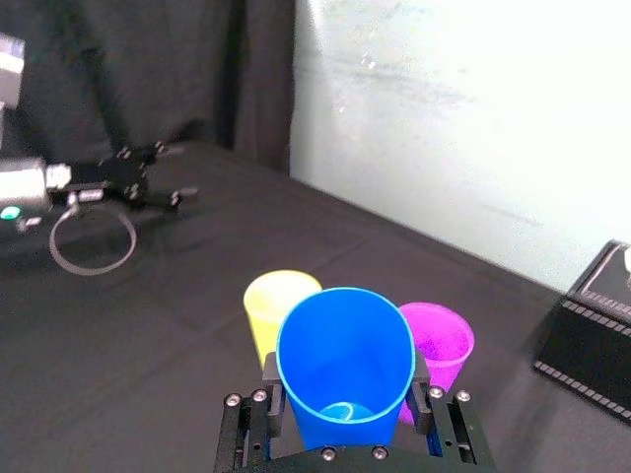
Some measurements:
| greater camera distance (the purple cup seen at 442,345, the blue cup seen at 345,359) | The purple cup |
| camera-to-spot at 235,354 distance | 14.8 in |
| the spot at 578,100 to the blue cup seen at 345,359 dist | 24.7 in |
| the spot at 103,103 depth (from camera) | 31.4 in |
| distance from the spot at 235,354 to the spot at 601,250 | 14.5 in |
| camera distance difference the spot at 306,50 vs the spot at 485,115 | 9.9 in |
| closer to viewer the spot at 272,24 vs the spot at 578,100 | The spot at 578,100 |
